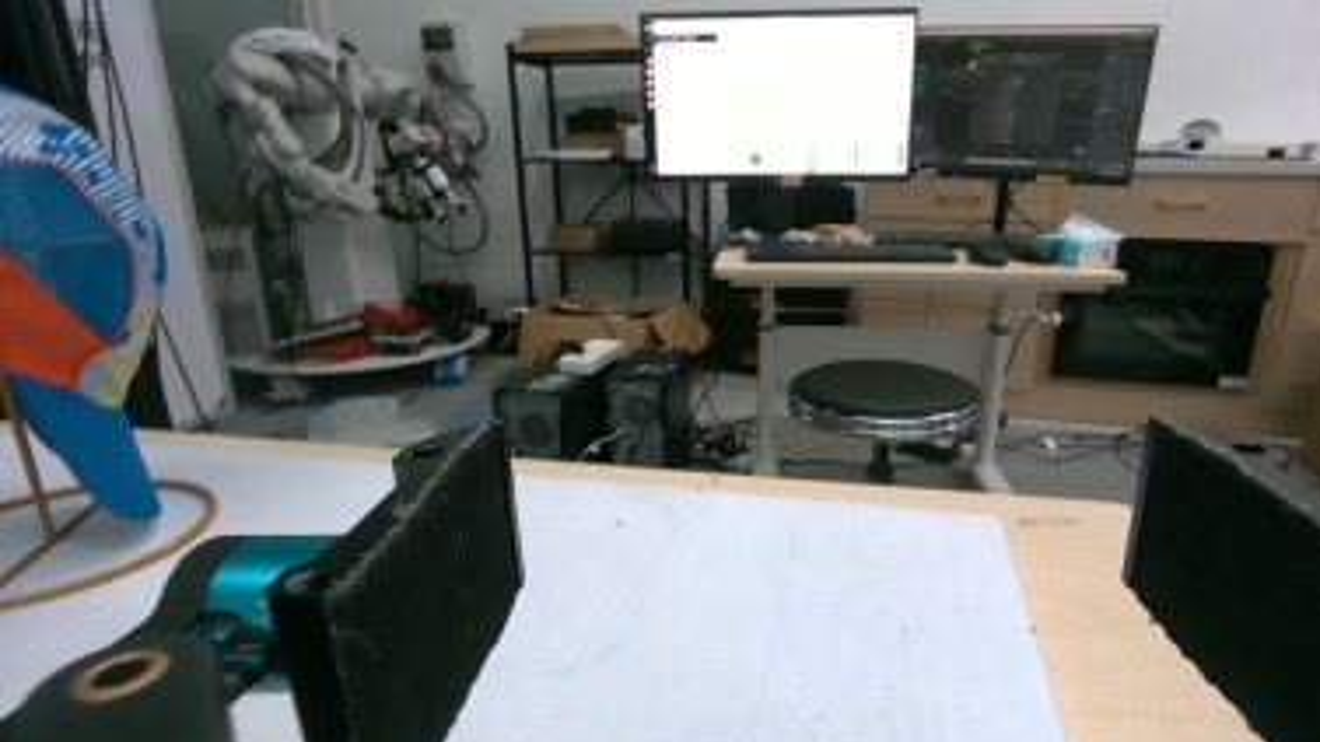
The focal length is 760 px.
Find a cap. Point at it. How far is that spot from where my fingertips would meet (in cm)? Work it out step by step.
Where the fingertips would meet: at (802, 463), depth ≈ 11.2 cm
Cap: at (78, 232), depth ≈ 37.3 cm
Ahead = object depth - fingertip depth = 37.3 - 11.2 = 26.1 cm
Right of the fingertips ≈ -33.6 cm
Down from the fingertips ≈ -9.8 cm
Total distance = sqrt(ahead^2 + right^2 + down^2) = sqrt(26.1^2 + (-33.6)^2 + (-9.8)^2) = 43.7 cm
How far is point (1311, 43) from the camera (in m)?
2.592
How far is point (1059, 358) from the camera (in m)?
2.577
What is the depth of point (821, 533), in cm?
46.7
